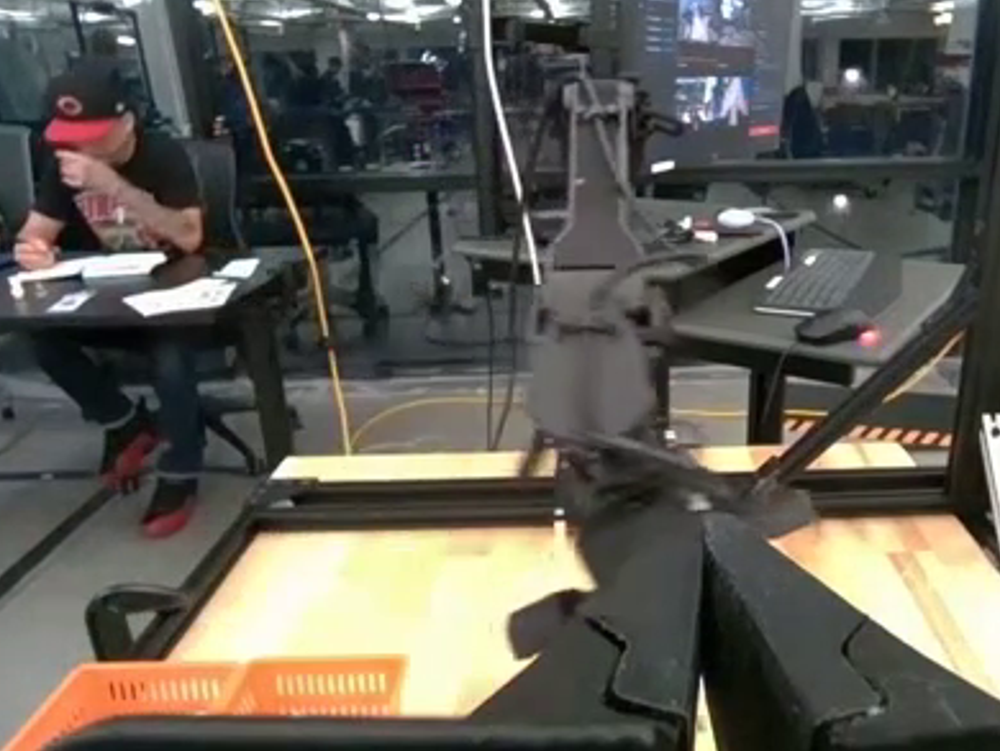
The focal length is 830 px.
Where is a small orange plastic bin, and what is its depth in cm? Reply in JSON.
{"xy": [283, 688], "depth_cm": 56.4}
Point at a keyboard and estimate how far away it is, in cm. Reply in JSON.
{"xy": [811, 290], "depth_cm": 127.7}
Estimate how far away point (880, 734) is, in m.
0.05
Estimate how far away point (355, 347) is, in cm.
341.3
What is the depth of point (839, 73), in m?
3.37
